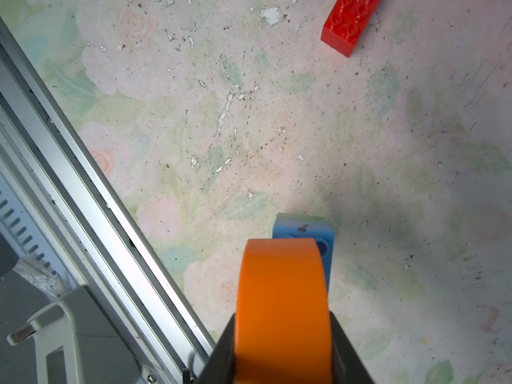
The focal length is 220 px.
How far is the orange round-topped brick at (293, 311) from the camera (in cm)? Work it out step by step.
Real size ≈ 3.1 cm
Edges: (236, 311), (328, 311)
Size in the image = 328 - 236 = 92 px
Depth = focal length * real size / size in the image = 220 * 3.1 / 92 = 7.4 cm
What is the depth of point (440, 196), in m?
0.221
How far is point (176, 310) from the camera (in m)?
0.245
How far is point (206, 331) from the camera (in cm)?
24.5
